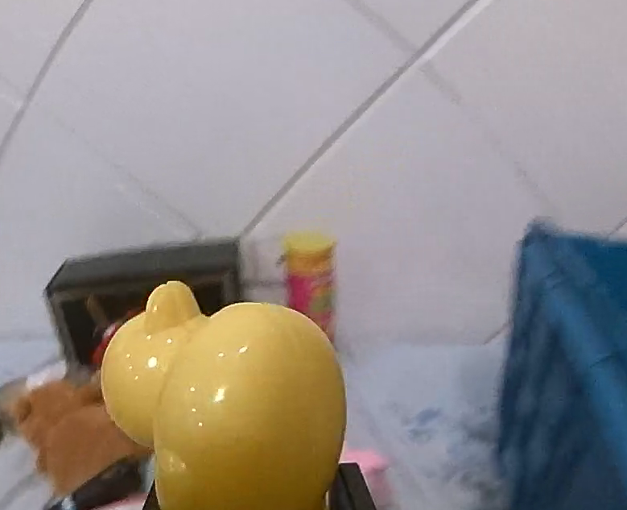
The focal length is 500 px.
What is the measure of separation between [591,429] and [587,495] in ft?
0.118

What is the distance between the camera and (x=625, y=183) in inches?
27.29

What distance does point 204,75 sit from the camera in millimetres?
677

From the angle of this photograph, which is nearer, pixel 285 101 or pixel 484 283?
pixel 285 101

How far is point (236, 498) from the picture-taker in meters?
0.080

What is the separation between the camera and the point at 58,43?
0.653m

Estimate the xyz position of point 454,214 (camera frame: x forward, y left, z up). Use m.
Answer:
(0.738, -0.214, 0.066)

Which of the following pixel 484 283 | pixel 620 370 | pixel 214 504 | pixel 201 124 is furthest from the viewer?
pixel 484 283

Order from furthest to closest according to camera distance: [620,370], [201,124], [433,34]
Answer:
1. [201,124]
2. [433,34]
3. [620,370]

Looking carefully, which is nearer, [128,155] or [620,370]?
[620,370]

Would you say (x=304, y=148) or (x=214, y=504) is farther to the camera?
(x=304, y=148)

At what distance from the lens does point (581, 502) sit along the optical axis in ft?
0.736

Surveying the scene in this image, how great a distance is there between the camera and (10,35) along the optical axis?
0.643 metres

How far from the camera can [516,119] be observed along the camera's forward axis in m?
0.676

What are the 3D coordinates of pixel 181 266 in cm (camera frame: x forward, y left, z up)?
(66.4, 17.9, -1.3)

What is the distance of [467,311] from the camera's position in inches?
31.30

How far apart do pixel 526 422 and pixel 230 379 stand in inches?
13.86

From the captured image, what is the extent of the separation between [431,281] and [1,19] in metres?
0.823

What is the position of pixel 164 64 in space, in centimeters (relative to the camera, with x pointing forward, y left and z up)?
(67.2, 20.7, 28.6)

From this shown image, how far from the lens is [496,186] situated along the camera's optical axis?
71.7cm

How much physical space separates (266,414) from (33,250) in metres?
0.858

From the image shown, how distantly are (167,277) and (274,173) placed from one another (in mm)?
220

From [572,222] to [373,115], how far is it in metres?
0.358
